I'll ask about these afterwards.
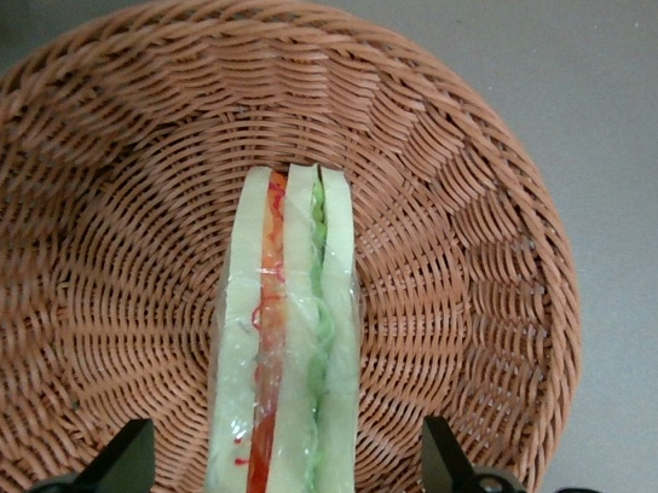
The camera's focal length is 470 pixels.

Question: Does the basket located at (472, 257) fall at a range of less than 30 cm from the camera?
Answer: yes

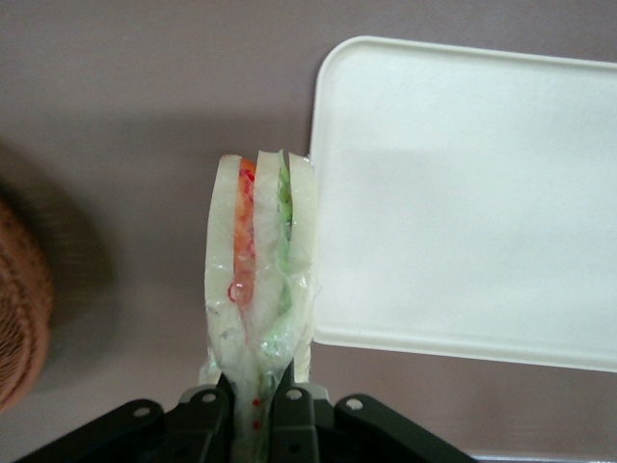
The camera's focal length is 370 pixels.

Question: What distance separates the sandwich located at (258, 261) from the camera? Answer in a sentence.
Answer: Relative to the camera, the sandwich located at (258, 261) sits at a depth of 16.0 cm.

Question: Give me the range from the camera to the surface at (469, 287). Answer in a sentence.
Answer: The distance between the lens and the surface at (469, 287) is 34.6 cm.

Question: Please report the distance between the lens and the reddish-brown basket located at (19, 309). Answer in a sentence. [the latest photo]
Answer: The range from the camera to the reddish-brown basket located at (19, 309) is 30.1 cm.

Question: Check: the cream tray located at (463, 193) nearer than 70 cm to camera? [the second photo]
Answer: yes

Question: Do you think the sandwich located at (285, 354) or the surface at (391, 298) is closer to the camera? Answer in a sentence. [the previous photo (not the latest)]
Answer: Of the sandwich located at (285, 354) and the surface at (391, 298), the shallower in depth is the sandwich located at (285, 354).

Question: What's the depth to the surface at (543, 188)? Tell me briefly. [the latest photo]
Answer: The depth of the surface at (543, 188) is 31.0 cm.

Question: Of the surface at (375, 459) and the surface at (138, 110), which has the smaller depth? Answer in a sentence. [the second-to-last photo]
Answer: Between the surface at (138, 110) and the surface at (375, 459), the nearer to the camera turns out to be the surface at (138, 110).

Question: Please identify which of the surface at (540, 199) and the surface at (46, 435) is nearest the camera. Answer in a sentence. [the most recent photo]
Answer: Of the two, the surface at (540, 199) and the surface at (46, 435), the one nearest the camera is the surface at (540, 199).

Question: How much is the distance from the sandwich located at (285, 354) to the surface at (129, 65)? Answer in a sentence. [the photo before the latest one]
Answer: The sandwich located at (285, 354) and the surface at (129, 65) sit about 13.3 cm from each other.

